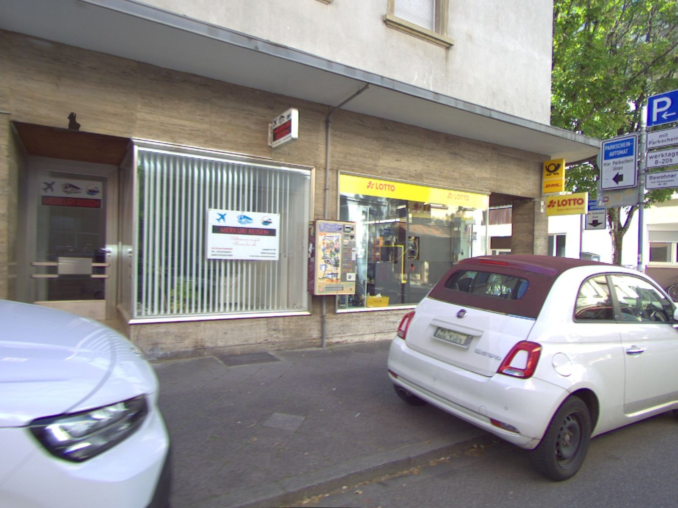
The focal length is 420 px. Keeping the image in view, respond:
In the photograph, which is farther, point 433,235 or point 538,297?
point 433,235

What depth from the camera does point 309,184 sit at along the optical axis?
20.1 ft

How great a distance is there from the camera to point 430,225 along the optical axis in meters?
8.11

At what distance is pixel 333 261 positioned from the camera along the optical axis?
19.6 feet

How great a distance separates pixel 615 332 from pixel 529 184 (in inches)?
250

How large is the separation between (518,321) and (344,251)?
10.7 ft

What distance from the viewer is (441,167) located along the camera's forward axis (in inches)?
299

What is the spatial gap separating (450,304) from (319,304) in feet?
9.78

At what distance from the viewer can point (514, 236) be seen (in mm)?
9440

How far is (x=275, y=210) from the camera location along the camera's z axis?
603 centimetres

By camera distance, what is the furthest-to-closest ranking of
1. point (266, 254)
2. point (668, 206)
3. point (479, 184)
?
point (668, 206) → point (479, 184) → point (266, 254)

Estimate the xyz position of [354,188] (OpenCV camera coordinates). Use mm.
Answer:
(243, -992, 6613)

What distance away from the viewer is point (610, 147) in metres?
6.61

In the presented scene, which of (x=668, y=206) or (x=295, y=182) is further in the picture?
(x=668, y=206)

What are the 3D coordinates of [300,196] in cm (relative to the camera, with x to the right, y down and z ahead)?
(-60, -86, 641)

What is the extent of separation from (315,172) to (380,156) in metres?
1.26

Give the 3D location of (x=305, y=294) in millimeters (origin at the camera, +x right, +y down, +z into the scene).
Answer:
(-491, 576, 6079)

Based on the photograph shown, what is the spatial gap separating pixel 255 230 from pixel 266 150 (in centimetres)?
109

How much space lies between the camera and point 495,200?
10175 millimetres

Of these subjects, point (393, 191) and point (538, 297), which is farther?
point (393, 191)

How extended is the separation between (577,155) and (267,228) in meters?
7.54

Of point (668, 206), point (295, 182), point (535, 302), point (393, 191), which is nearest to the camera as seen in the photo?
point (535, 302)

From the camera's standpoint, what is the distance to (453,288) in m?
3.64
